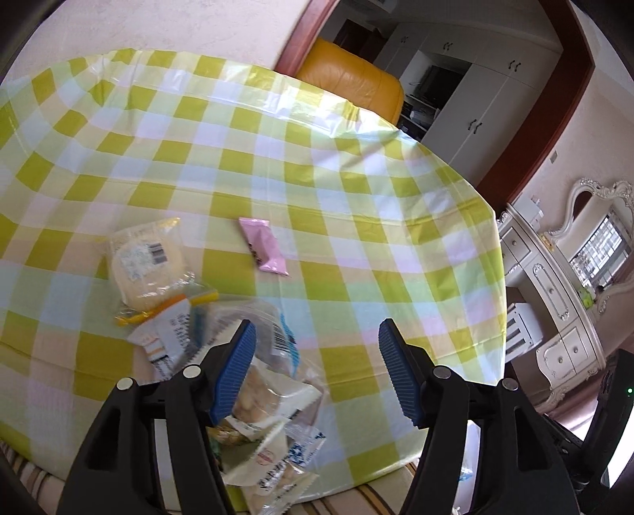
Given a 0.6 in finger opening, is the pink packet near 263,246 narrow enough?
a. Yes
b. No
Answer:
b
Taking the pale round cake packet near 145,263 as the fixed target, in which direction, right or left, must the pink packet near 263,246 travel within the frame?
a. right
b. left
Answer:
b
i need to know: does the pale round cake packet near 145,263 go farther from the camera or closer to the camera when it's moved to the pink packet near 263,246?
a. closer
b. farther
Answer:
b
